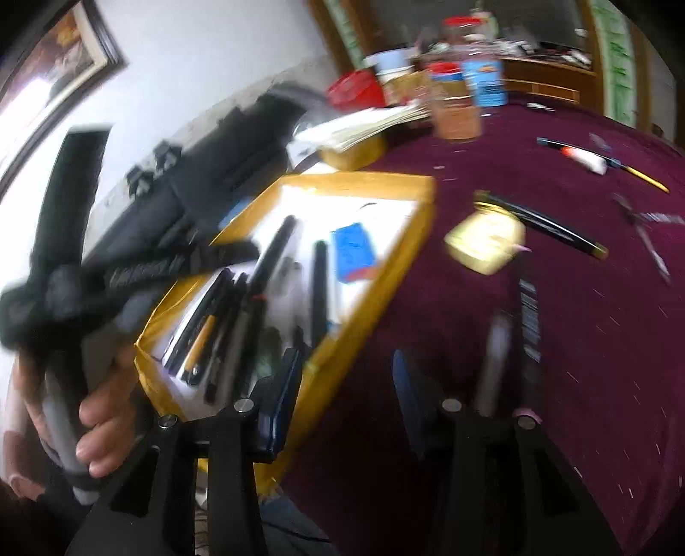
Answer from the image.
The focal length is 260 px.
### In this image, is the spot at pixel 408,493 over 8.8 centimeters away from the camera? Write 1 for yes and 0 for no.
1

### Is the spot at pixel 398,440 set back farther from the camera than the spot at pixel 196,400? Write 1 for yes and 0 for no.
0

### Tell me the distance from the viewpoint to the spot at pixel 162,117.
Roughly 86.4 centimeters.

